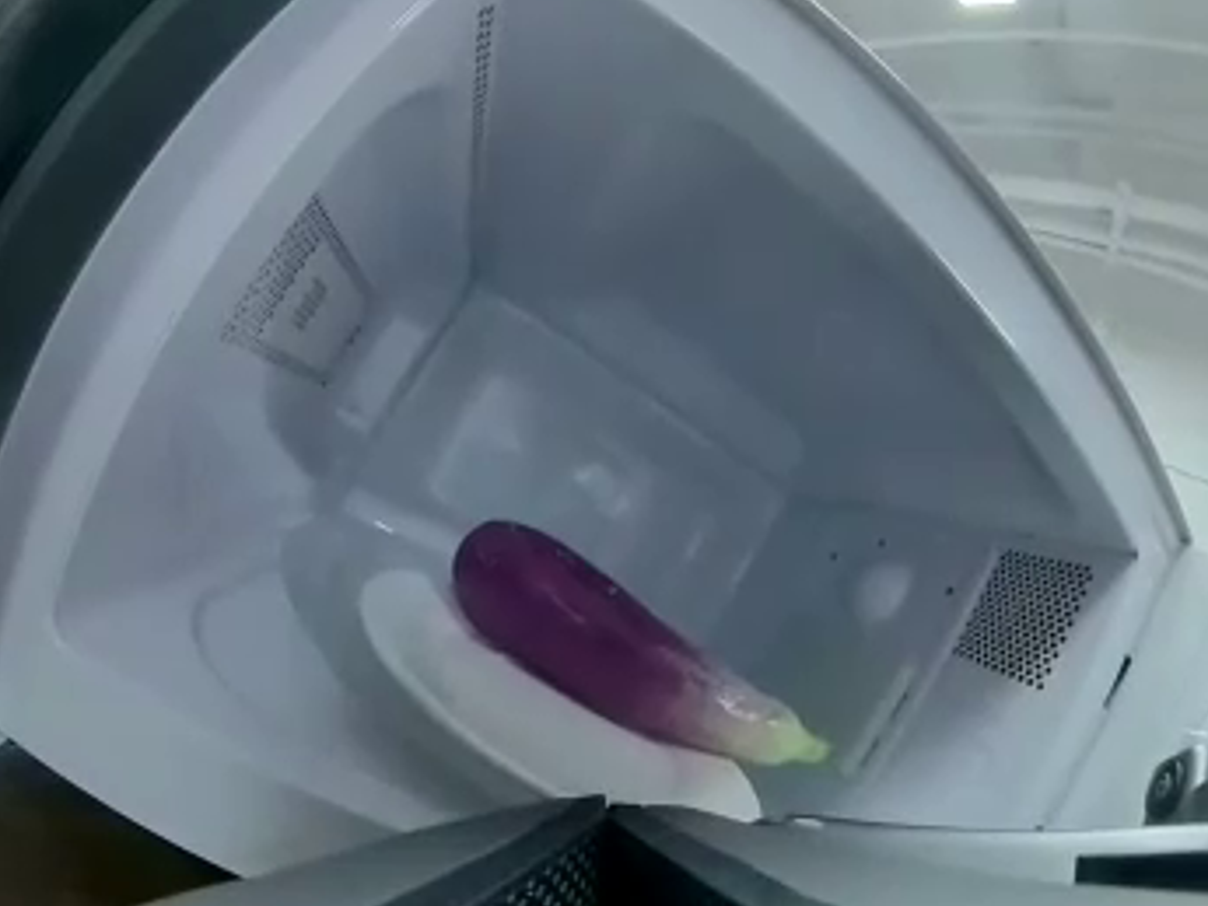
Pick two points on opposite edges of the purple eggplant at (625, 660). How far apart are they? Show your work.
Real size: about 14.5 cm
Edges: (460, 550), (777, 761)
Apparent size = sqrt((777 - 460)^2 + (761 - 550)^2) = 381 px
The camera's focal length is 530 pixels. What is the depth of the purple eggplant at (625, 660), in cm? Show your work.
Depth = focal length * real size / apparent size = 530 * 14.5 / 381 = 20.2 cm
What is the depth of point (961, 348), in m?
0.132
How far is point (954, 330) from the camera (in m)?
0.127
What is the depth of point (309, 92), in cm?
7.0
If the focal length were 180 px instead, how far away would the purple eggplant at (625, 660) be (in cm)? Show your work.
Depth = focal length * real size / apparent size = 180 * 14.5 / 381 = 6.9 cm
